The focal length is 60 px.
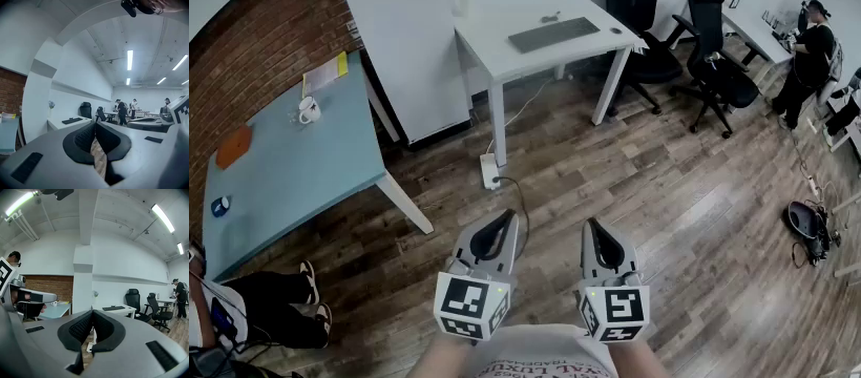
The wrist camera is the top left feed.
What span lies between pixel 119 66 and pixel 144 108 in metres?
4.271

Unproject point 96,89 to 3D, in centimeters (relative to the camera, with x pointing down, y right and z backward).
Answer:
(-21.2, 7.0, -234.7)

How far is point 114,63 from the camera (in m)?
2.493

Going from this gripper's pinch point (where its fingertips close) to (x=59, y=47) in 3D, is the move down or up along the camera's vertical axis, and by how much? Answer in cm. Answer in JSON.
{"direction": "up", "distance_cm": 92.6}

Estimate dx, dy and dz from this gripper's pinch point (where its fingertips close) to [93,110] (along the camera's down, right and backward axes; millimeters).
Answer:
(687, -51, -2333)

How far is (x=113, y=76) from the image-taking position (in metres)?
3.768

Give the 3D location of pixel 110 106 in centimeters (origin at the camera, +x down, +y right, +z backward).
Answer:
(112.0, 149.1, -500.3)

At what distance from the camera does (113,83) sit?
4.740 m

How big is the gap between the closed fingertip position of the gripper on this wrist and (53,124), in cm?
86.9

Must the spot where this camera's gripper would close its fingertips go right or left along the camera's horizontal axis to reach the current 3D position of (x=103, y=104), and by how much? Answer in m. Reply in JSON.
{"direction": "right", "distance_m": 0.535}

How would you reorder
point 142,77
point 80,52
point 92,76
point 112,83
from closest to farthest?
point 80,52, point 92,76, point 142,77, point 112,83

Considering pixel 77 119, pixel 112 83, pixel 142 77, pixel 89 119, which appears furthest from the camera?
pixel 112 83

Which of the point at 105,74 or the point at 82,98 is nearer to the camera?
the point at 82,98

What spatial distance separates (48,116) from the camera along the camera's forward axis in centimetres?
83.2

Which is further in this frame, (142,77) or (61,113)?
(142,77)

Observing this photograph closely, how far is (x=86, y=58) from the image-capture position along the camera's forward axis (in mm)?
1736

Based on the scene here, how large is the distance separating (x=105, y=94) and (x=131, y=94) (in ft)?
10.205

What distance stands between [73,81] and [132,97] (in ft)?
17.318

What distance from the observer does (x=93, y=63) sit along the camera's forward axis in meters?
2.224

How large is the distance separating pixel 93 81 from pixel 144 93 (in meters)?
5.066

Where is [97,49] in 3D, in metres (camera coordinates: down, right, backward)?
(-1.701, 0.100, -1.728)

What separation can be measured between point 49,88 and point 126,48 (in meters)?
2.703

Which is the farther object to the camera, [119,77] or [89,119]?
[119,77]

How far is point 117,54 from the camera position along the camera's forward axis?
1942 mm

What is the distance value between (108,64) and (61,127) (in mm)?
2972

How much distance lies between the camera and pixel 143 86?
159.78 inches

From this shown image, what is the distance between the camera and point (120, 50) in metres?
1.741
